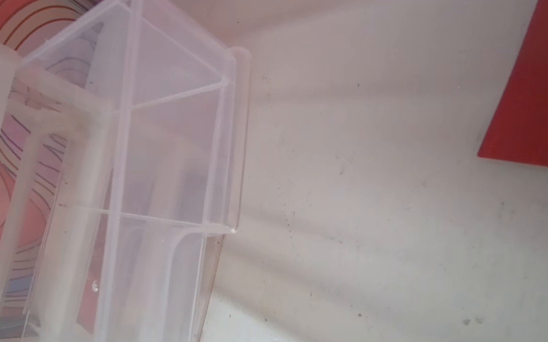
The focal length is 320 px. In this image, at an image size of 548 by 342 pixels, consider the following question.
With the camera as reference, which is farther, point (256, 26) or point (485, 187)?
point (256, 26)

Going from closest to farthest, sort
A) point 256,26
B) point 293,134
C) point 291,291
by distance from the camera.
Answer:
point 291,291
point 293,134
point 256,26

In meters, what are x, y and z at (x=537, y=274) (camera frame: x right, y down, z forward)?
(0.127, 0.050, 0.194)

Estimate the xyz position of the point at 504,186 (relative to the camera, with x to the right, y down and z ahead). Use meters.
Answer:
(0.120, 0.010, 0.213)

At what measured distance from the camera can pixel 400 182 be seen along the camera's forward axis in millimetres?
239

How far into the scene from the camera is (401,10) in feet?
0.913

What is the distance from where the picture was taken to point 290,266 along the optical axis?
259 mm

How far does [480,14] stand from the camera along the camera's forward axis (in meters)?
0.249

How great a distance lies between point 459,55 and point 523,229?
0.349 feet

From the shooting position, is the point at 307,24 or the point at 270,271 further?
the point at 307,24

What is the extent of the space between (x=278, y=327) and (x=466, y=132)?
17.1 cm

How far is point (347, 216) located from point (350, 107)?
0.260ft

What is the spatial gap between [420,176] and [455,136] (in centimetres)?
2.8

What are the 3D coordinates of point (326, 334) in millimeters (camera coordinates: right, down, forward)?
(35, 108, 230)

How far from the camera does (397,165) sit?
9.59 inches

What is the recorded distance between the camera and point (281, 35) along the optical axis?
336mm

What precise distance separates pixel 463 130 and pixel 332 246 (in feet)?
0.332

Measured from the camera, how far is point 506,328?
0.192 metres

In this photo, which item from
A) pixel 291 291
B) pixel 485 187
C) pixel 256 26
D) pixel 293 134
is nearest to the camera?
pixel 485 187

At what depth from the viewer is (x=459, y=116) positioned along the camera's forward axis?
0.773 feet

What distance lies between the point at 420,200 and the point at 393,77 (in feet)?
0.283

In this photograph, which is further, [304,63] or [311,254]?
[304,63]

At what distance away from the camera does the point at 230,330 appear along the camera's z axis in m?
0.267
